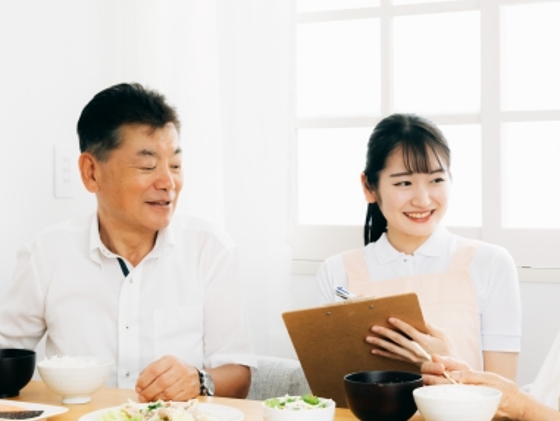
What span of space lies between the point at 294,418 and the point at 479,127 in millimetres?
1693

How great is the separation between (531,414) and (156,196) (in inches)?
42.6

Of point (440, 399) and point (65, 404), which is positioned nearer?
point (440, 399)

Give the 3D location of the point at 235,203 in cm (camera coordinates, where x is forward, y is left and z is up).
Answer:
(308, 14, 2)

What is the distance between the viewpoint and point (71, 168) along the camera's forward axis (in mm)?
2945

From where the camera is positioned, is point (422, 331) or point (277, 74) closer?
point (422, 331)

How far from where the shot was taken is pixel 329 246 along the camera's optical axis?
3.12m

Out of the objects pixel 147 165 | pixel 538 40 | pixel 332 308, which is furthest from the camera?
pixel 538 40

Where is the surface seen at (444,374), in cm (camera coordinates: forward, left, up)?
(173, -30, -30)

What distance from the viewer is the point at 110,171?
238cm

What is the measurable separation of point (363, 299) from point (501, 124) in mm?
1206

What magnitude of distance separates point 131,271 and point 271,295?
705 millimetres

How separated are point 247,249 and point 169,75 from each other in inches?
24.4

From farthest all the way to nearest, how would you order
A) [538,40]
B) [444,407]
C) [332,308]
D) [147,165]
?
[538,40], [147,165], [332,308], [444,407]

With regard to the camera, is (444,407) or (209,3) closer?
(444,407)

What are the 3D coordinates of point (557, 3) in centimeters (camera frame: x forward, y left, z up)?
(280, -83, 62)

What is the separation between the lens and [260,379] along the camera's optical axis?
2.41m

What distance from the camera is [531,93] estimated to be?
9.35 ft

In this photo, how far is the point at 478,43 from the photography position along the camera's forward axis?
9.64 feet

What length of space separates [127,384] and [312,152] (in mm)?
1206

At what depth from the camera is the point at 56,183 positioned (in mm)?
2900

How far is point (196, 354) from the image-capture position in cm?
239
